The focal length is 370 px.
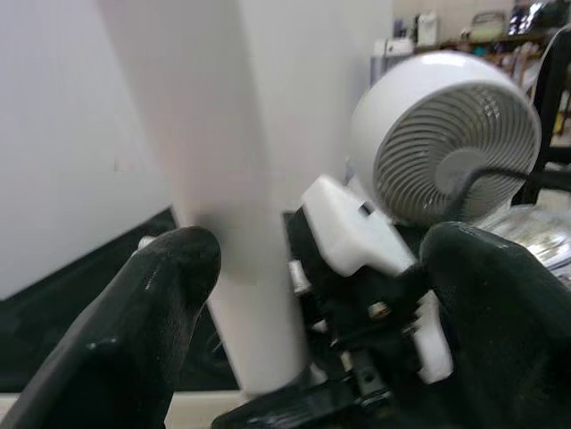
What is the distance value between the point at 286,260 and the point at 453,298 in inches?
2.04

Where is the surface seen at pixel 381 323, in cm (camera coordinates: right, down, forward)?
(3.2, 3.8, 12.6)

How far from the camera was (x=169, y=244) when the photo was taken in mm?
78

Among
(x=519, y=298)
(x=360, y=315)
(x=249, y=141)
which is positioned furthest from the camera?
(x=360, y=315)

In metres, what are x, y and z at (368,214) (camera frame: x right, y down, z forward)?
(0.029, 0.000, 0.135)

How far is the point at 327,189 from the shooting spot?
0.434ft

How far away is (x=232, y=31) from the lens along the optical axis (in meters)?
0.081

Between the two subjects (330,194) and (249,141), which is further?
(330,194)

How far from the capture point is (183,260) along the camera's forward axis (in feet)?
0.252

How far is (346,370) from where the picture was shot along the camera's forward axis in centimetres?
13.3

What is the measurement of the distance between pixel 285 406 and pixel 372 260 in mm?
63

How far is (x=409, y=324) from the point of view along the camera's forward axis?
13.0 cm

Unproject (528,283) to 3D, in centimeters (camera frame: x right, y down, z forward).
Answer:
(4.3, 1.3, 6.6)

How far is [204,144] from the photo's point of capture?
8.9 cm

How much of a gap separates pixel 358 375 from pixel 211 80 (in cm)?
10.8

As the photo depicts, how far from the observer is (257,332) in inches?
4.79

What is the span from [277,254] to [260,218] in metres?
0.016

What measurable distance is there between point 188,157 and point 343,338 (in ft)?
0.266

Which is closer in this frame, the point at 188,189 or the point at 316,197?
the point at 188,189

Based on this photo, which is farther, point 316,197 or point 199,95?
point 316,197

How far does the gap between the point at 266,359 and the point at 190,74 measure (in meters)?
0.096

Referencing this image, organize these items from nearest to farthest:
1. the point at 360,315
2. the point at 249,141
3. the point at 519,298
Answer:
the point at 519,298 < the point at 249,141 < the point at 360,315

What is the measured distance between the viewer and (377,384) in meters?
0.129
